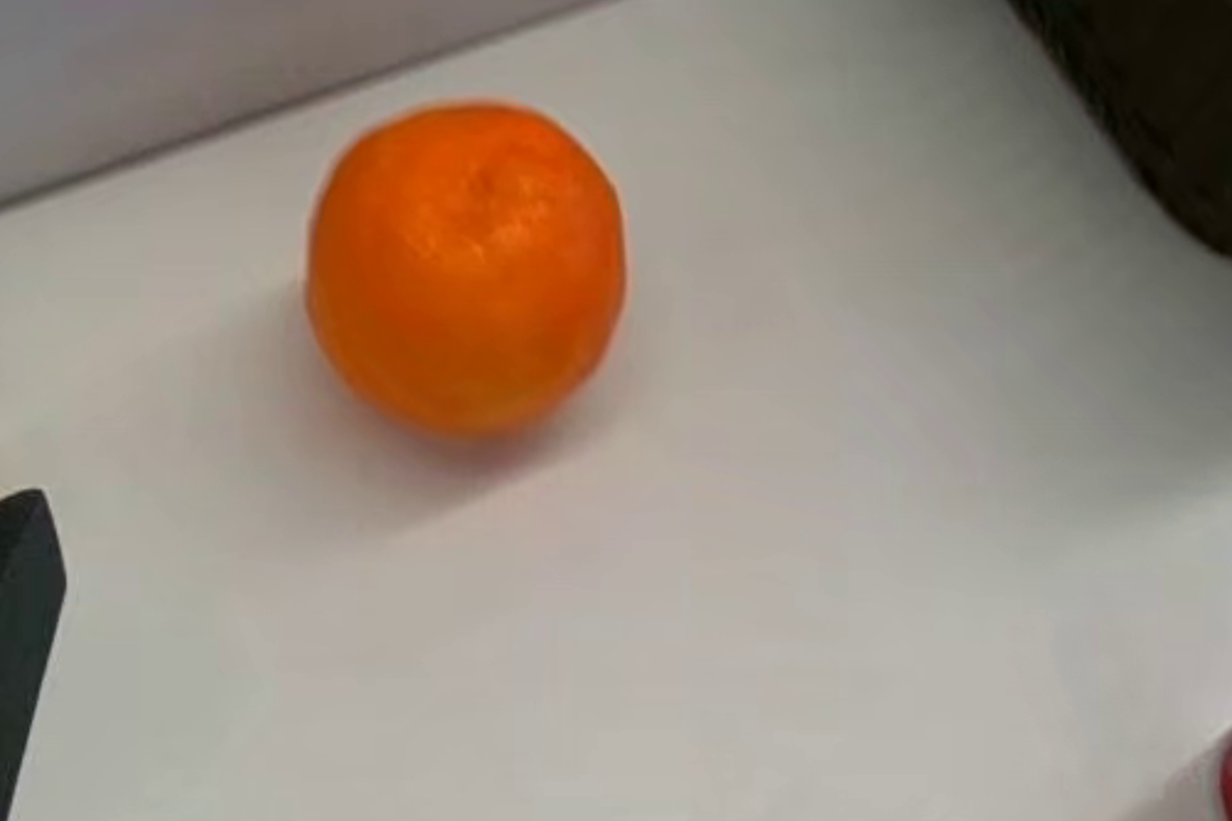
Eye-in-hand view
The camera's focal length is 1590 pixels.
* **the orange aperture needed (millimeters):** 72
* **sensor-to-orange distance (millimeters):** 344
